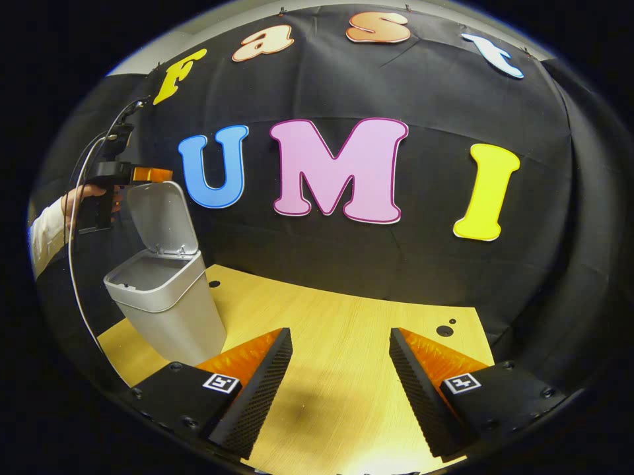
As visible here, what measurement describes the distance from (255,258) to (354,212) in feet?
1.422

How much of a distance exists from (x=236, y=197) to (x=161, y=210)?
0.948 feet

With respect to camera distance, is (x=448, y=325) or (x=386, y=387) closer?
(x=386, y=387)

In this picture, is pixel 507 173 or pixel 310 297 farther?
pixel 310 297

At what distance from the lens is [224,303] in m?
0.658

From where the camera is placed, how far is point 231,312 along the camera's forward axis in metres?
0.617

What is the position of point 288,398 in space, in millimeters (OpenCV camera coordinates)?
(-70, 385, 322)

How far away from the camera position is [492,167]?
1.165ft

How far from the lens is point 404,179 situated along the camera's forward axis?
1.504 ft

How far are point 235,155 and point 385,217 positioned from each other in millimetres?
481

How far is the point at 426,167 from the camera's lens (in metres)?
0.426

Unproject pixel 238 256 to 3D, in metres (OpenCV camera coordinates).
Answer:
(-0.313, 0.082, 0.793)

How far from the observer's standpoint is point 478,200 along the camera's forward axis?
1.340 feet

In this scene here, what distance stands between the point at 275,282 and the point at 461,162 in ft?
2.538

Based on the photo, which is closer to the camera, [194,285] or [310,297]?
[194,285]

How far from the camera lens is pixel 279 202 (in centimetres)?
60.0

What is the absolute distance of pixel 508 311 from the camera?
495mm

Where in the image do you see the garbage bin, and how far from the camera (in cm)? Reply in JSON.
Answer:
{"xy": [168, 311], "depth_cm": 28.4}
